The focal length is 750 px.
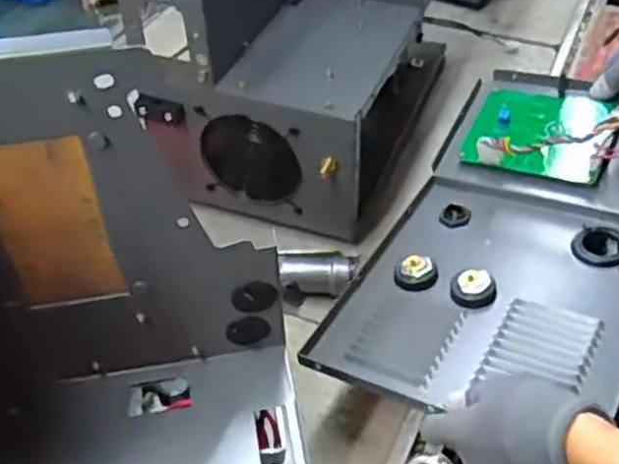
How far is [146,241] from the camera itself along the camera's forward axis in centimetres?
41.5

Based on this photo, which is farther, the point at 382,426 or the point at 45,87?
the point at 382,426

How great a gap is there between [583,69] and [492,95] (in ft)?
1.057

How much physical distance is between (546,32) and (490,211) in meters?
0.517

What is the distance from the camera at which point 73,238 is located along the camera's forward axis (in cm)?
41.4

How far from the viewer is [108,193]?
1.270 ft

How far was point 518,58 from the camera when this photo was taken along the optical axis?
41.80 inches

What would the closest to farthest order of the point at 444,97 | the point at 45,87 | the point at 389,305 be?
the point at 45,87 < the point at 389,305 < the point at 444,97

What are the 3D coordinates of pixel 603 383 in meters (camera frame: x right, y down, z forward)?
(0.219, 0.113, 0.555)

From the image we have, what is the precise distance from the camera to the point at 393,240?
708 mm

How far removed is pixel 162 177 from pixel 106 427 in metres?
0.198

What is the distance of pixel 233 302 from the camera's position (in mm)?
465

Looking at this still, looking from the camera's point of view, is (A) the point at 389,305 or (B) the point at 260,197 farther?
(B) the point at 260,197

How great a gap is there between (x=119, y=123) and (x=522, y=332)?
383 millimetres

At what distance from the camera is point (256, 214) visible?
797mm

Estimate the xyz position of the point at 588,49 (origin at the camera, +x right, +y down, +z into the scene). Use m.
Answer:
(0.396, -0.259, 1.064)

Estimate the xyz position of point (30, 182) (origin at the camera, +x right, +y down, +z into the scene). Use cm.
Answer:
(-13.9, -2.5, 37.7)

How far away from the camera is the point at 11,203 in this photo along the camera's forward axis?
385 mm

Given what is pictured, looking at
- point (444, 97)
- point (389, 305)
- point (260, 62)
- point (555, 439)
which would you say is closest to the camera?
point (555, 439)

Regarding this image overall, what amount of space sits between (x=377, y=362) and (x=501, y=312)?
0.374 feet

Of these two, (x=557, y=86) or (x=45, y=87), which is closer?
(x=45, y=87)

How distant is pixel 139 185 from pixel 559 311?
385mm

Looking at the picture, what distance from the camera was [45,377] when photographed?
1.578 feet
